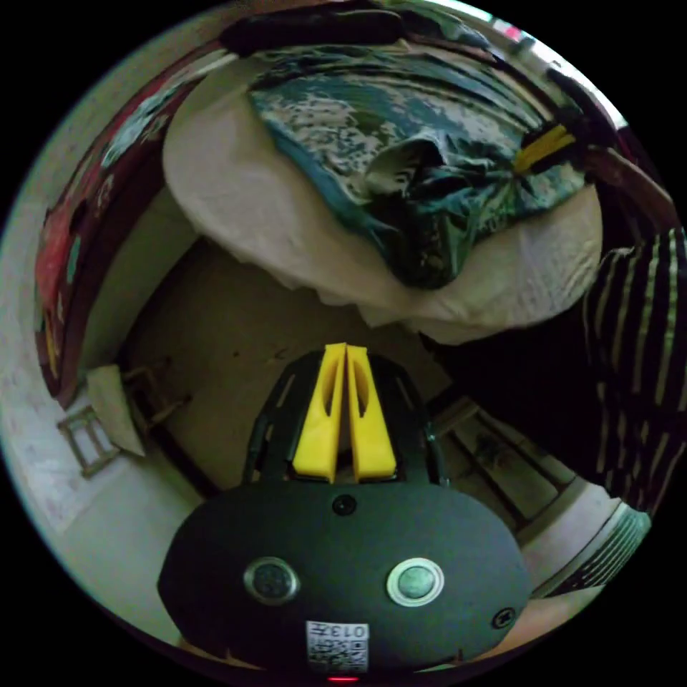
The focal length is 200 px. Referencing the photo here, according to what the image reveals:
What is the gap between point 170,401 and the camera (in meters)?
1.020

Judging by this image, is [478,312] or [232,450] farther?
[232,450]

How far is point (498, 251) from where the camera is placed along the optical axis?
0.633 ft

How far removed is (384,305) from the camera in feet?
0.682

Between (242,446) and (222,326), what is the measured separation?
732mm

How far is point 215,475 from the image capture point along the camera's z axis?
111.0 centimetres

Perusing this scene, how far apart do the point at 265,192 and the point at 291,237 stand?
73mm

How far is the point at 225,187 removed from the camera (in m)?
0.174

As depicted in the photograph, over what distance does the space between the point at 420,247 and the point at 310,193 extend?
0.438 feet

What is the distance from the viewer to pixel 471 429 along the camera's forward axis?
0.695 m

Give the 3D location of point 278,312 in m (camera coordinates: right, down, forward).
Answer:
(-0.351, -0.191, 0.969)

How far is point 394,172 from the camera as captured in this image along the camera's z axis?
169mm

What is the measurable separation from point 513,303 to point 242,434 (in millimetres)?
1336

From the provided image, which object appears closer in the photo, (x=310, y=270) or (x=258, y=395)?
(x=310, y=270)

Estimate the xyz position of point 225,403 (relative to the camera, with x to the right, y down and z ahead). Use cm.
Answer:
(-71.4, 30.8, 103.4)

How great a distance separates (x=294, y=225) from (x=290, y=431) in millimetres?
204

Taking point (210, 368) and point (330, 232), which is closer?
point (330, 232)

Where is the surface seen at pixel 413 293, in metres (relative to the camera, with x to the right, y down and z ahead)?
(0.070, -0.060, 0.203)

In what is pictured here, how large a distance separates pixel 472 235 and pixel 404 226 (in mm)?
75

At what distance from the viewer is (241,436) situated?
1.067 m

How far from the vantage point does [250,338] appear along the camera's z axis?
984mm
